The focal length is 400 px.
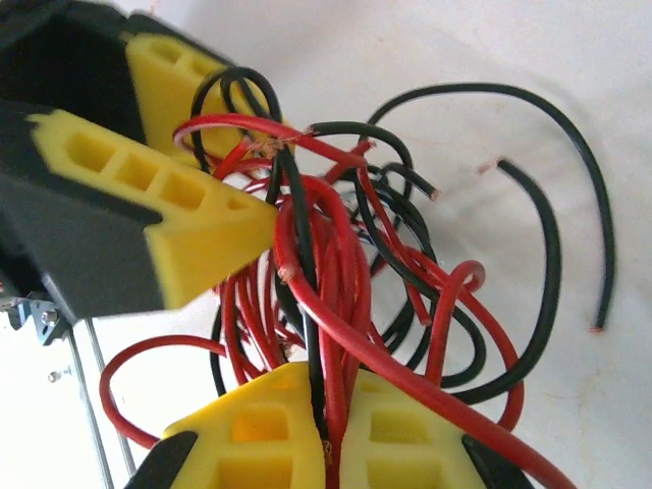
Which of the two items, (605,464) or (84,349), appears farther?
(84,349)

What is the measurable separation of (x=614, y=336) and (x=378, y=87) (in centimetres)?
13.8

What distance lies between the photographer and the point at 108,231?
0.092m

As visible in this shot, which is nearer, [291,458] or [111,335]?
[291,458]

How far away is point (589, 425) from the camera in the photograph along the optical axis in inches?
4.92

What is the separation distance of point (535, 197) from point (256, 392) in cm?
11.7

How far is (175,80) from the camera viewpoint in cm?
12.4

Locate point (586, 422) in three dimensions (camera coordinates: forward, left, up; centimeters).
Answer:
(12.5, -8.3, -5.6)

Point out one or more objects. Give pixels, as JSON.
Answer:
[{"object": "cables", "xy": [346, 255]}]

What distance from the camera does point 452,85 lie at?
0.165 m

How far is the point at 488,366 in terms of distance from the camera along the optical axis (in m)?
0.145

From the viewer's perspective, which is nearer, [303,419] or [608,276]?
[303,419]

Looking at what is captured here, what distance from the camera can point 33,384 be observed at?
367 millimetres

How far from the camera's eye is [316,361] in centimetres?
7.6

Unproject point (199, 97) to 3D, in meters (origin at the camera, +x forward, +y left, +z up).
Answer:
(0.120, 0.038, 0.044)

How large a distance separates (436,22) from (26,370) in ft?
1.469

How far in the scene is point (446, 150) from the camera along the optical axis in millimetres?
165

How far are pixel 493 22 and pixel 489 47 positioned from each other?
10 mm
